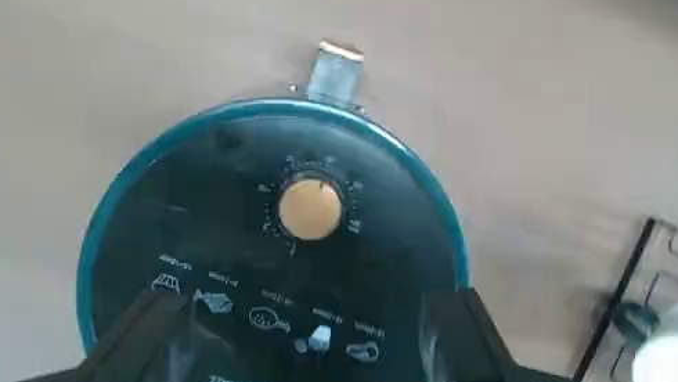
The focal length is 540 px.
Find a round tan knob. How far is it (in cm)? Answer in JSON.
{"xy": [309, 208], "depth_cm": 26.4}
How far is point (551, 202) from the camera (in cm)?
57.3
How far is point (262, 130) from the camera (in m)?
0.279
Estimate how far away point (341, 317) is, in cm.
28.9
